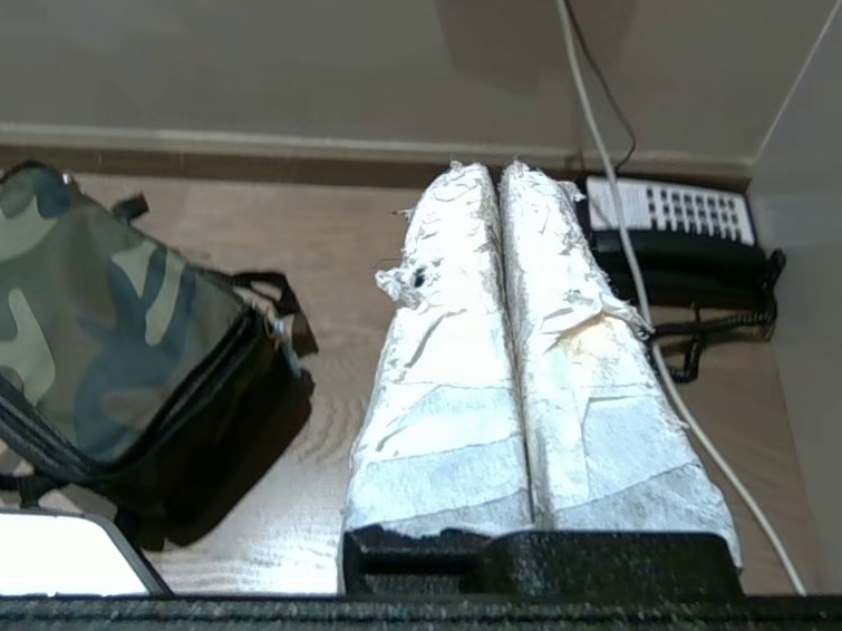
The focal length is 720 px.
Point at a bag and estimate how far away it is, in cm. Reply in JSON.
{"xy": [100, 348], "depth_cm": 61.3}
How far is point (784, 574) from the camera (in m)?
0.672
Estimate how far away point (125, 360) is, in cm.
60.7
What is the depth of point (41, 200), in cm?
69.9
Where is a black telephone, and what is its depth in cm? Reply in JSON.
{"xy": [705, 264], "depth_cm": 81.2}
